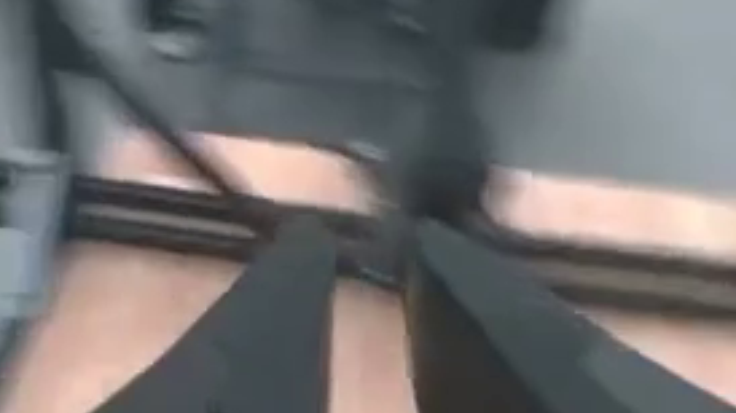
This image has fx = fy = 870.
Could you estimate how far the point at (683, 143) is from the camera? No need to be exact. 276 cm
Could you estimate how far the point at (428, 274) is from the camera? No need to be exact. 9 cm
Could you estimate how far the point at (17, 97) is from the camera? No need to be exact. 235 cm
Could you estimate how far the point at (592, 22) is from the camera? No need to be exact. 330 cm
